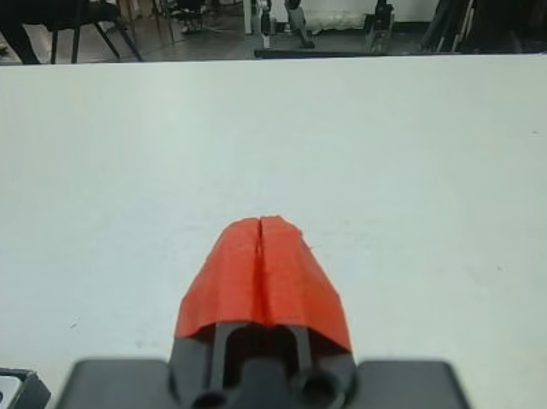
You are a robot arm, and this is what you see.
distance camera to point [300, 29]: 317.1 cm
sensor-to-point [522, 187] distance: 32.0 cm
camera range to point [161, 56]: 313.6 cm
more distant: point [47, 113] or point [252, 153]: point [47, 113]
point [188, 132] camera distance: 42.9 cm
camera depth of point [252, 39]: 343.3 cm
